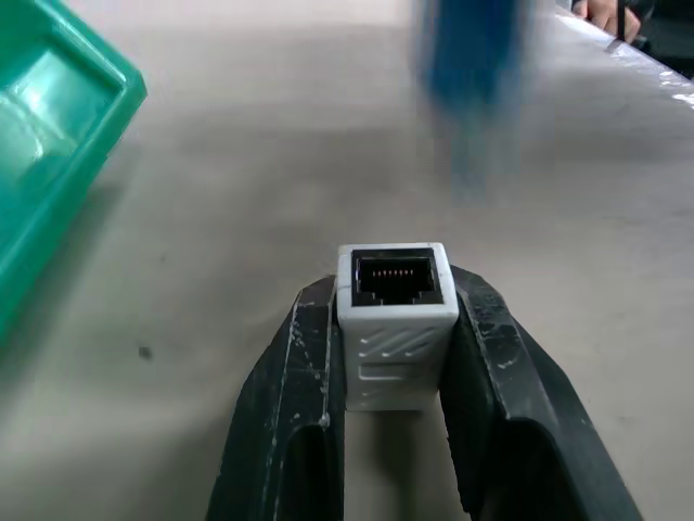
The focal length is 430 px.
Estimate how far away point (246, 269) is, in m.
0.115
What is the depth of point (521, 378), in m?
0.062
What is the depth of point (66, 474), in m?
0.079
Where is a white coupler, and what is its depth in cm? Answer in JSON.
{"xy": [393, 315], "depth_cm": 7.4}
